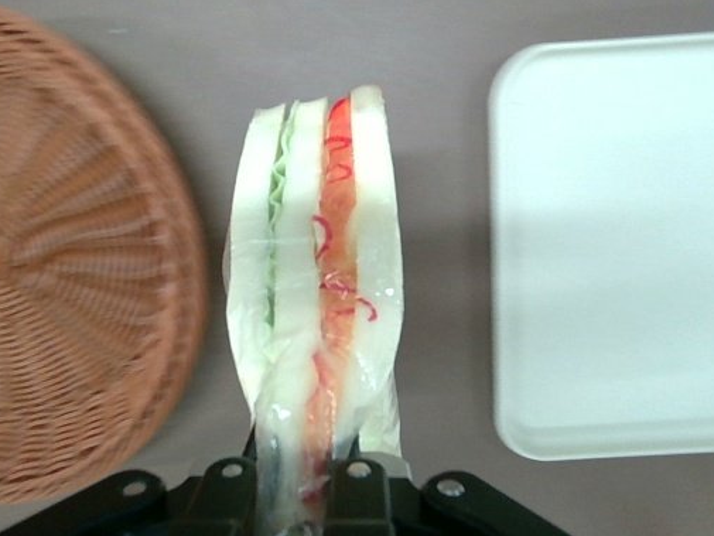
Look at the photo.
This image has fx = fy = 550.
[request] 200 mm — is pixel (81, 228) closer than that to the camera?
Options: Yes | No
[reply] No
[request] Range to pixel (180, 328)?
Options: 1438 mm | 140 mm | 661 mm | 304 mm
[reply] 304 mm
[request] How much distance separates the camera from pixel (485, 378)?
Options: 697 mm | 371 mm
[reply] 371 mm
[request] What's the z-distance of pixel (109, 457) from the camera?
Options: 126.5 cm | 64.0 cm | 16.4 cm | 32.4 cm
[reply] 32.4 cm
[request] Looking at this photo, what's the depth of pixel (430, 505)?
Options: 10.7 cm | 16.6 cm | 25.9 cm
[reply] 10.7 cm
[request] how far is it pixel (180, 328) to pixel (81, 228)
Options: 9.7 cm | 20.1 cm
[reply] 9.7 cm
